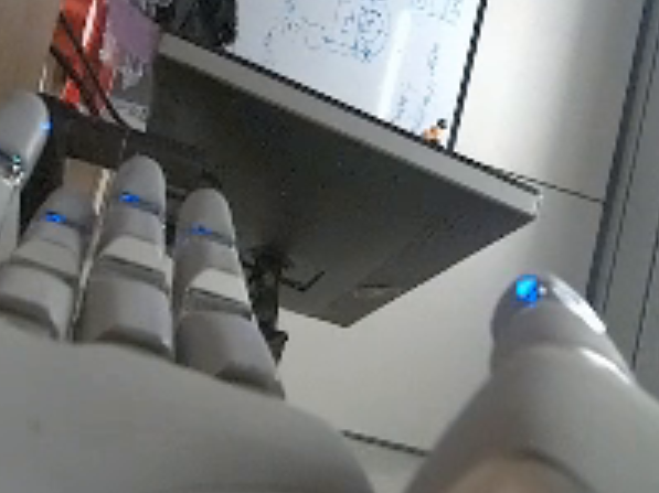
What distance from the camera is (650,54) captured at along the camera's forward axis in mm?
2400

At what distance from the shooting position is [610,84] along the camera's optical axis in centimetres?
244.3

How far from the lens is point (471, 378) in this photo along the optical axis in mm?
2463

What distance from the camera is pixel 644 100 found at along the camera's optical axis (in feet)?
7.85

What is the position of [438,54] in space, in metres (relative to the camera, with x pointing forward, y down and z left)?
(2.097, -0.519, -0.307)

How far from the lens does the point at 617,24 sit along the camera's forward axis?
7.980ft

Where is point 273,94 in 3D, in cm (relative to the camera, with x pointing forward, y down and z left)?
(63.1, -12.5, 5.1)

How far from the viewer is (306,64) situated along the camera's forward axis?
78.91 inches

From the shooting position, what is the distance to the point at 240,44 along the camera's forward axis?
1955 mm

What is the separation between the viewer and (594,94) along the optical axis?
2.43 metres

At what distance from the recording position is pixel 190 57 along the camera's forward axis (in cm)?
61.8
